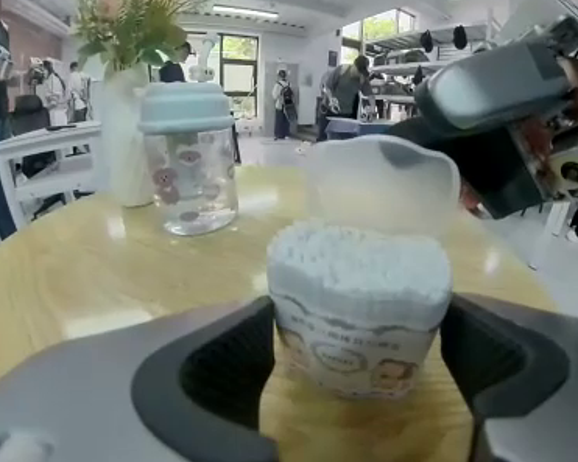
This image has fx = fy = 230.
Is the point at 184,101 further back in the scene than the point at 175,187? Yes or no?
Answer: No
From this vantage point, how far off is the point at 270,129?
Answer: 5.578 meters
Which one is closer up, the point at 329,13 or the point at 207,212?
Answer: The point at 207,212
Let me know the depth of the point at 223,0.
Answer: 3.175 meters
